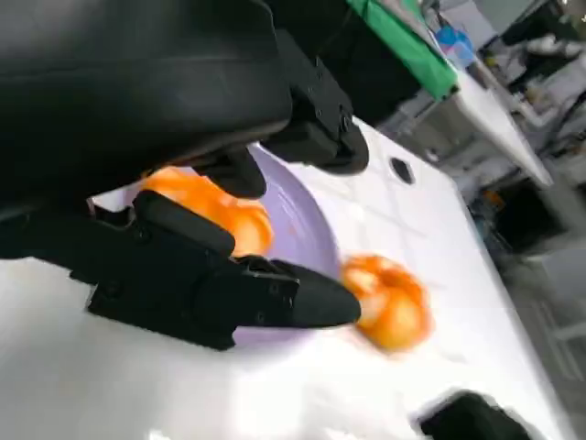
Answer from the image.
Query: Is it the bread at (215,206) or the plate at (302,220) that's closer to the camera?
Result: the bread
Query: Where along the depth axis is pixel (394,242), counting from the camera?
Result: 50.0 cm
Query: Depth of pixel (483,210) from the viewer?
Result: 291.6 cm
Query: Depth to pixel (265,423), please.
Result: 24.9 cm
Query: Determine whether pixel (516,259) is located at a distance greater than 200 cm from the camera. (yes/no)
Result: yes
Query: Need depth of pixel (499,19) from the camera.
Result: 118.8 cm
